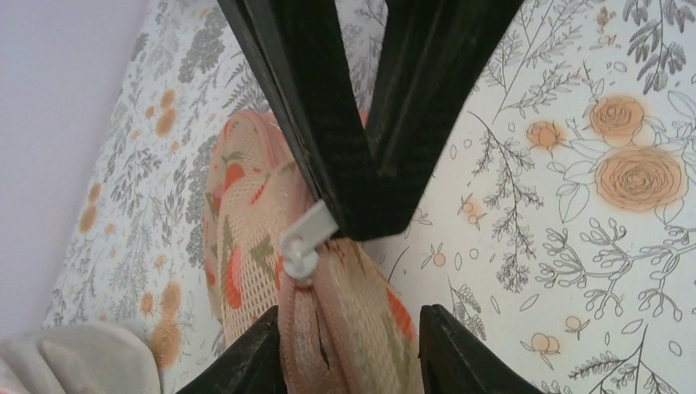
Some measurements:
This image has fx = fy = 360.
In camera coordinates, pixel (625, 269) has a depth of 18.8 centimeters.
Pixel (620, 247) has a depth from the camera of 19.2 centimeters.
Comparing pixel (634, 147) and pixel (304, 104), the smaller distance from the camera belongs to pixel (304, 104).
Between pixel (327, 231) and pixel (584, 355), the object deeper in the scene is pixel (584, 355).
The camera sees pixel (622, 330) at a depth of 18.1 centimeters.
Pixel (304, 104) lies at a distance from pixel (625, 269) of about 20.8 centimeters.
